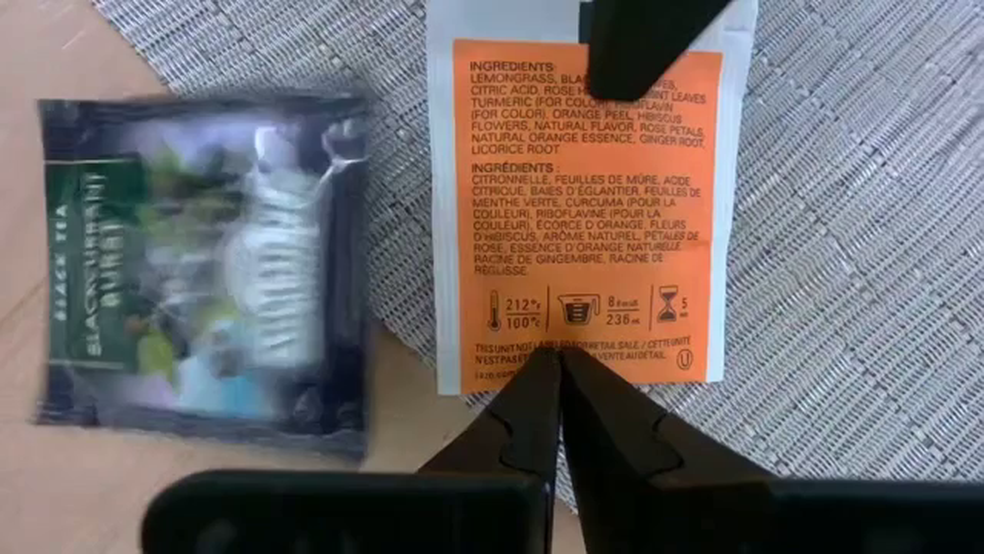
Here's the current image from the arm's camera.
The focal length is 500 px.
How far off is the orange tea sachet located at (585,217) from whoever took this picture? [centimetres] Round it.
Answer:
10 centimeters
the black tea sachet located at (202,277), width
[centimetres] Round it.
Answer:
6 centimeters
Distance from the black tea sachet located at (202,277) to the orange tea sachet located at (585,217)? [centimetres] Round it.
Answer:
8 centimeters
